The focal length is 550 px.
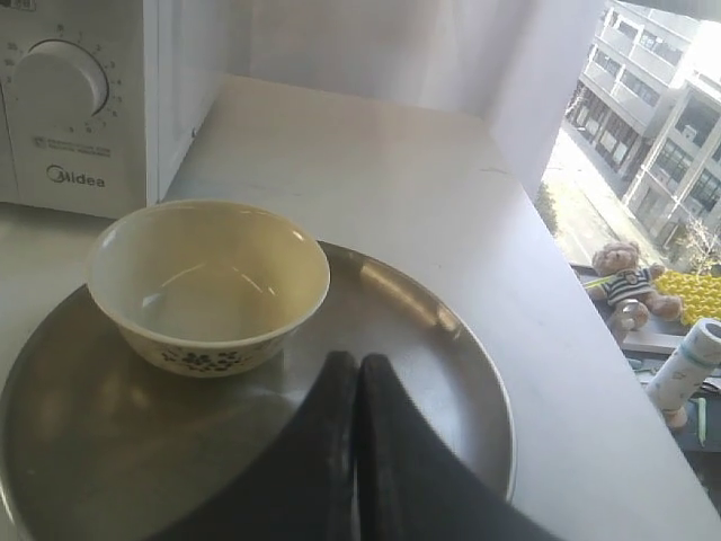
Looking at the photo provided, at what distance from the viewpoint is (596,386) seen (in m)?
0.362

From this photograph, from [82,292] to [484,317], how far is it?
0.265m

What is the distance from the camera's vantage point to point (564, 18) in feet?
2.303

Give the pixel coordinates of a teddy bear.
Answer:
[624, 289]

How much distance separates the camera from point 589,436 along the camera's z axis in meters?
0.324

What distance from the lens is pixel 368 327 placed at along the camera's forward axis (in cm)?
36.0

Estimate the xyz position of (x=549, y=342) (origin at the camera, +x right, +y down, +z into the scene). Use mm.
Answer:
(133, 65, 390)

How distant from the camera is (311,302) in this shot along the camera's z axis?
0.318 meters

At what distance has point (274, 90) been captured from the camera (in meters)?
0.704

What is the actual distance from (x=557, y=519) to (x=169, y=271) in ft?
0.867

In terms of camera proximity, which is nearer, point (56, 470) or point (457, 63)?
point (56, 470)

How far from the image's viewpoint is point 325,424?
86 mm

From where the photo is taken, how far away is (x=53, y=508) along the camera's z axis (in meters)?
0.235

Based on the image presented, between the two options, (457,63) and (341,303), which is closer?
(341,303)

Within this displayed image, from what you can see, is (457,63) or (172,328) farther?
(457,63)

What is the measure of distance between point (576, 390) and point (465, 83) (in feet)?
1.638

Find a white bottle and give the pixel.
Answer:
(687, 372)

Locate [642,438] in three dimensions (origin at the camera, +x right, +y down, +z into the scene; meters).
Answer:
(0.167, 0.112, 0.331)

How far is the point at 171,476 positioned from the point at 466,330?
190 millimetres
